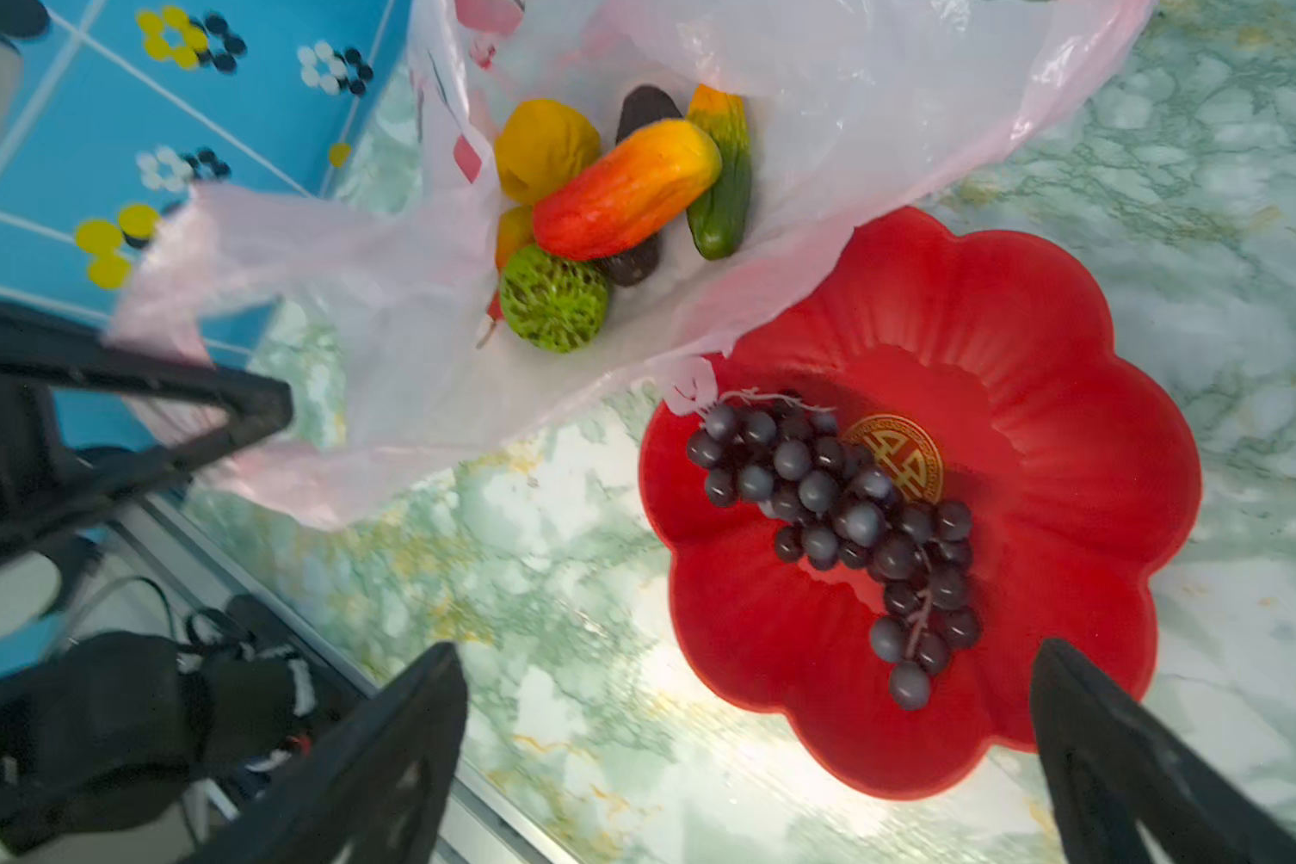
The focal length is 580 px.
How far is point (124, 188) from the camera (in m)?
0.498
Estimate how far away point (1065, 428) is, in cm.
27.7
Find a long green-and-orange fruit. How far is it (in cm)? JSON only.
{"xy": [720, 188], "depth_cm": 36.8}
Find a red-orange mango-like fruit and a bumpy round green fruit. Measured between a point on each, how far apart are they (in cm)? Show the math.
Red-orange mango-like fruit: pixel (628, 188), depth ≈ 33.8 cm
Bumpy round green fruit: pixel (553, 298), depth ≈ 36.8 cm
Difference across the image ≈ 7.9 cm
Depth difference = 36.8 − 33.8 = 3.0 cm
Total distance = √(difference across the image² + depth difference²) = √(7.9² + 3.0²) = 8.5 cm
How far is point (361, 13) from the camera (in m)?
0.619
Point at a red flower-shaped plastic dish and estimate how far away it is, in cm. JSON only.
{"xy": [1078, 411], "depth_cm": 27.0}
